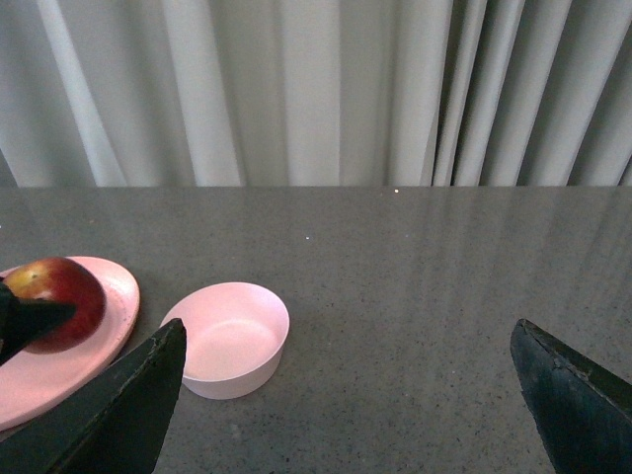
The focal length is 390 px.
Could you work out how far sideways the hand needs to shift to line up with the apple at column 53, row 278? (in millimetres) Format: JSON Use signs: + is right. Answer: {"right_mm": -239}
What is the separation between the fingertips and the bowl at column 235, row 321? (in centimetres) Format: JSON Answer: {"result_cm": 34.0}
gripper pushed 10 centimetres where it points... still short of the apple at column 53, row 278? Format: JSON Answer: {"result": true}
